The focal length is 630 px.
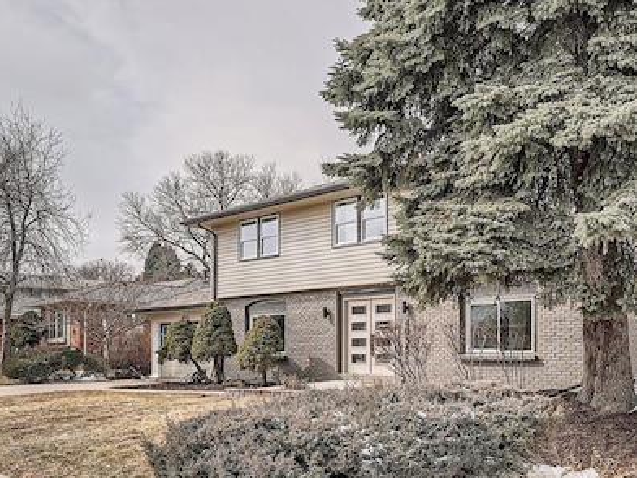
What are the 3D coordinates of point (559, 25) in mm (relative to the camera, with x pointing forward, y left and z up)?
(7547, -2822, 2497)

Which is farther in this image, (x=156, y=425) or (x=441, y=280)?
(x=156, y=425)

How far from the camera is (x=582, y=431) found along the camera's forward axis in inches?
271

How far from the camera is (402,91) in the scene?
26.2ft

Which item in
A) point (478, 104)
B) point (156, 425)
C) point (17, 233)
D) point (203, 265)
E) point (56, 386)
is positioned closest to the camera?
point (478, 104)

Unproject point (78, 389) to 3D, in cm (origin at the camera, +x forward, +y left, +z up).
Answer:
(1700, 667, -419)

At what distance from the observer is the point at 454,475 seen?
423 centimetres

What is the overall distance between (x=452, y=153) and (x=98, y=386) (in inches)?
569

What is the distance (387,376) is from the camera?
46.4 feet

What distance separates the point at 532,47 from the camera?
7.71 meters

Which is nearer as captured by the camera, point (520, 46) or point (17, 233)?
point (520, 46)

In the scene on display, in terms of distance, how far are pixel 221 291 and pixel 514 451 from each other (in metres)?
14.3

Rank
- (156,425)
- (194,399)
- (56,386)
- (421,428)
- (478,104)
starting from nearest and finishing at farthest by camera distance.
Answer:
(421,428) → (478,104) → (156,425) → (194,399) → (56,386)

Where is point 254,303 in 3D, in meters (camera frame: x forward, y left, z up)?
(17.53, 1.82, -1.82)

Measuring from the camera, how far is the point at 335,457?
3.71 meters

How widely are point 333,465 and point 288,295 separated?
13.0 m

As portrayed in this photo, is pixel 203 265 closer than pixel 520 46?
No

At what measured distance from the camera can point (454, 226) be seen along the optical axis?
7.15 meters

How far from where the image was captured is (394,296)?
1440 centimetres

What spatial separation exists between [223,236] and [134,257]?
688 inches

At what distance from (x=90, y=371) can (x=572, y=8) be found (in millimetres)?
18728

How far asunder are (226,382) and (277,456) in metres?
13.7

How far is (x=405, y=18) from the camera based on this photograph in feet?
25.1
